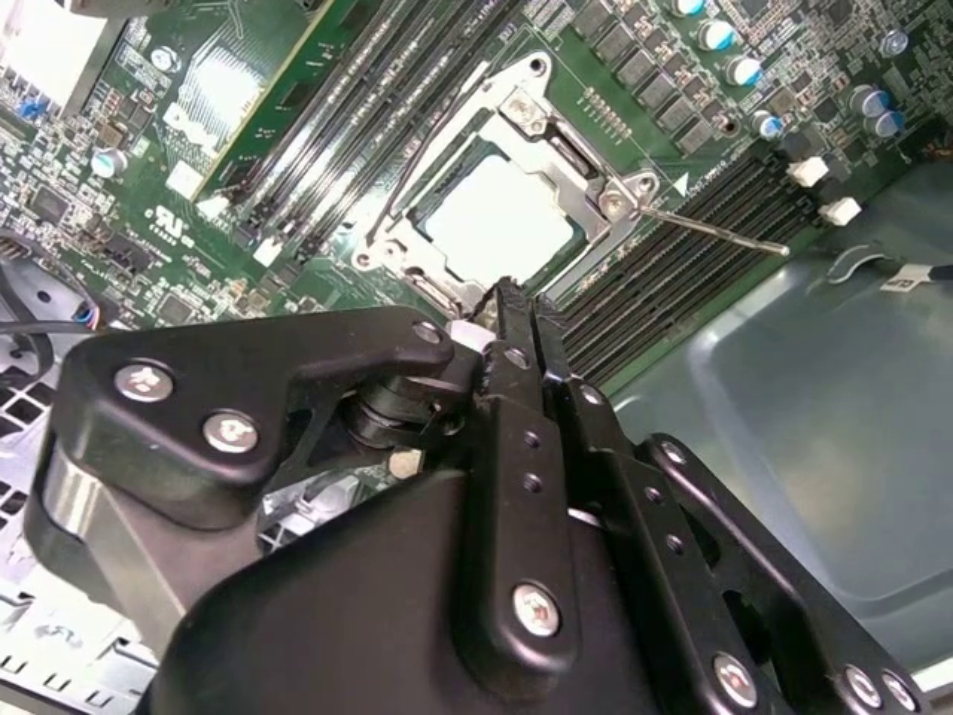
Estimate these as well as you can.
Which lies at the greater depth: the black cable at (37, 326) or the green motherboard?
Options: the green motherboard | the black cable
the black cable
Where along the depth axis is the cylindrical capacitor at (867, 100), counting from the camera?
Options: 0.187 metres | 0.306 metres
0.187 metres
